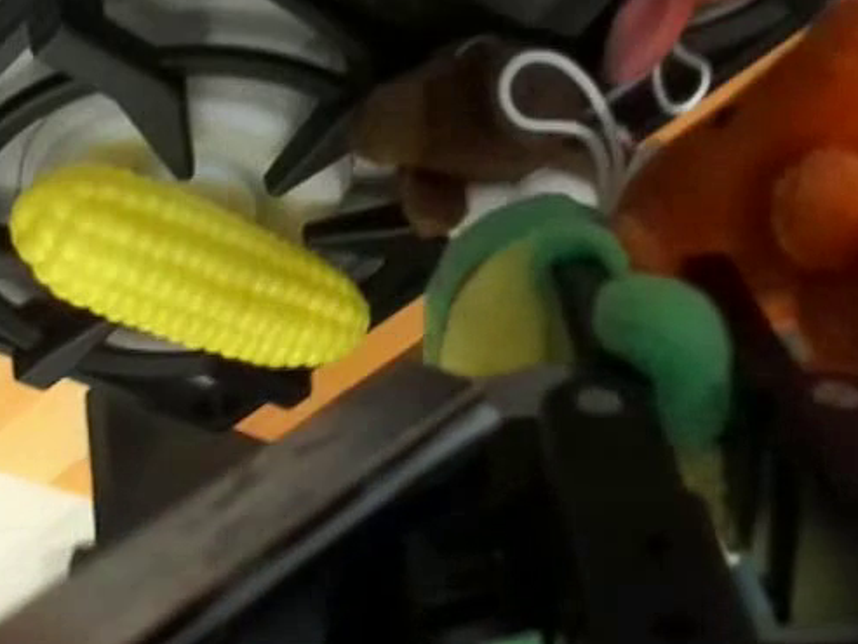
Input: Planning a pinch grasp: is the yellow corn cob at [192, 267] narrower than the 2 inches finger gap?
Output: Yes
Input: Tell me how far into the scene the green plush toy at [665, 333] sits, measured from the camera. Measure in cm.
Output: About 14 centimetres
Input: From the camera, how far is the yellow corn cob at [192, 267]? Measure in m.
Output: About 0.28 metres
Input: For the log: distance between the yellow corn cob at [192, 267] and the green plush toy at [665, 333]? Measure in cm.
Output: About 17 centimetres
